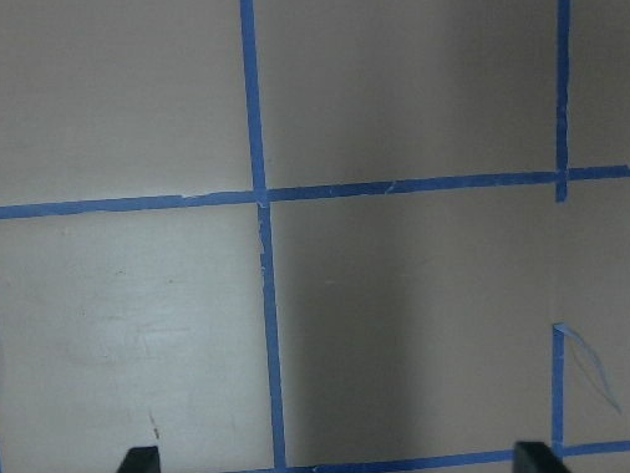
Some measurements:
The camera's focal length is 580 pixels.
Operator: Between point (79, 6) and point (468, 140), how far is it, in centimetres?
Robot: 31.6 cm
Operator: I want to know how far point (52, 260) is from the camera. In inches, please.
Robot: 17.8 in
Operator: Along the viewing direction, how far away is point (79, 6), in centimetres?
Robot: 42.7 cm
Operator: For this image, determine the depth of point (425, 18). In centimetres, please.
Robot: 44.8 cm
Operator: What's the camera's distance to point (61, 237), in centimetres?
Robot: 44.9 cm
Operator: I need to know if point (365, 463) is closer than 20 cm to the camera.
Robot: no
